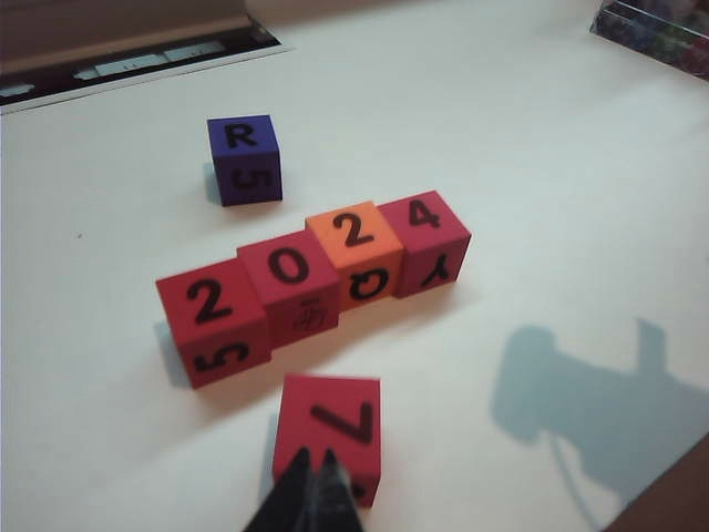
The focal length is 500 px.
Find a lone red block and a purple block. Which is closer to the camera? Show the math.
Lone red block: at (329, 433), depth: about 24.3 cm
Purple block: at (245, 159), depth: about 38.5 cm
Compare the depths: 24.3 < 38.5
Answer: lone red block
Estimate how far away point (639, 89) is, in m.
0.60
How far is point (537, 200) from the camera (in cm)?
45.0
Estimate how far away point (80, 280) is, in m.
0.35
